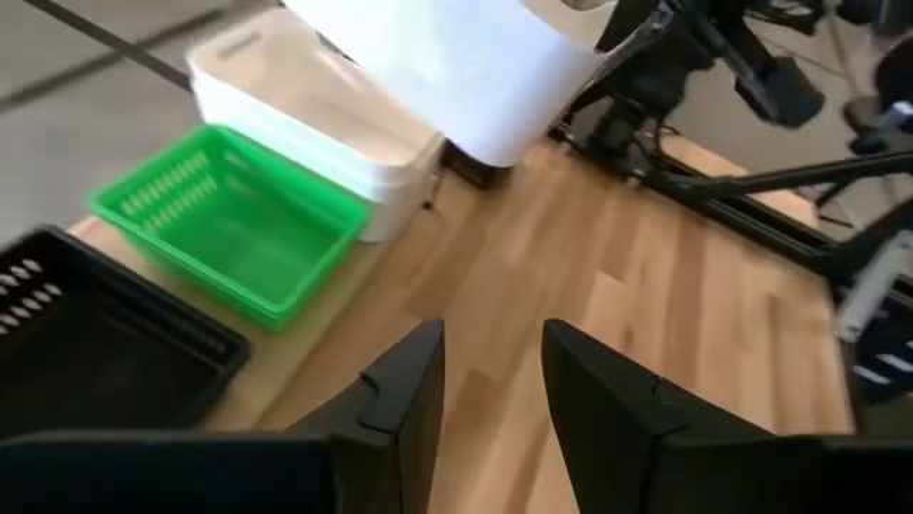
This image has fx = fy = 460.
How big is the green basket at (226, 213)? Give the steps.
Physical size ≈ 15.7 cm
Edges: (143, 165), (329, 273)
Size in pixels = sqrt((329 - 143)^2 + (273 - 165)^2) = 215 px
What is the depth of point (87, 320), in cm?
32.4
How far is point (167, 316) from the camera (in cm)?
30.7
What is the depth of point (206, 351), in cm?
31.6
